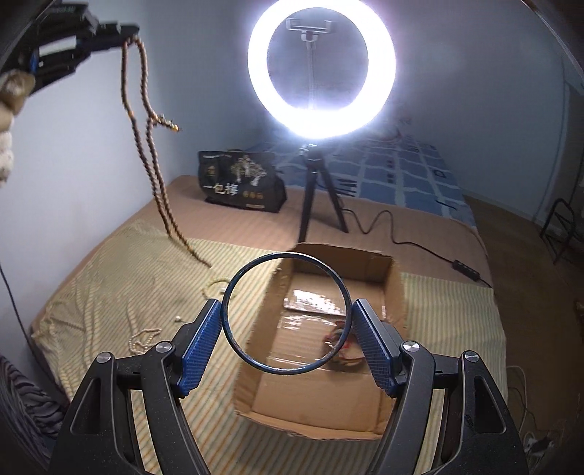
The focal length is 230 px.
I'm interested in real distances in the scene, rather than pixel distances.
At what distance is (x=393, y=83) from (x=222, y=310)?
0.993ft

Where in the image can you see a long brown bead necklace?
(145, 106)

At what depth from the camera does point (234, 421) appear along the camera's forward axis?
0.202m

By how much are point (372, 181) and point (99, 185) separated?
2.796 feet

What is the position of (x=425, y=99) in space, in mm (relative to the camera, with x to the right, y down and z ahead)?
(887, -923, 1021)

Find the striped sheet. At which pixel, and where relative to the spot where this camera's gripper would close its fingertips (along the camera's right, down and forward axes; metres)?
[109,292], offset (-0.377, 0.068, 0.227)

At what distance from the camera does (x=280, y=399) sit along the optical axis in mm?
221

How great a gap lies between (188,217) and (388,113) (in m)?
0.954

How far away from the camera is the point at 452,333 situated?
0.838 ft

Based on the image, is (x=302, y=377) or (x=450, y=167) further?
(x=450, y=167)

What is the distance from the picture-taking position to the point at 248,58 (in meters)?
0.298

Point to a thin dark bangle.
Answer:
(252,359)

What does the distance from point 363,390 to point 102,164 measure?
769 mm

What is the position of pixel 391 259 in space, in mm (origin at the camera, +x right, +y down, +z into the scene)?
(157, 25, 314)

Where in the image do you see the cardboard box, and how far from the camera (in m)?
(394,281), 0.295 m

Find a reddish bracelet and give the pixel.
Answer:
[341, 346]

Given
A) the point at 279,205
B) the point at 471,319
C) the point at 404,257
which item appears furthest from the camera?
the point at 279,205

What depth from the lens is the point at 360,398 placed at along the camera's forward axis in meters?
0.212

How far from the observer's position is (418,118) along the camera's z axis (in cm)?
112.9

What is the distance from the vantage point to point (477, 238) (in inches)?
16.86

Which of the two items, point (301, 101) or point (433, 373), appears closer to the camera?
point (433, 373)

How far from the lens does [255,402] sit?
0.715 feet
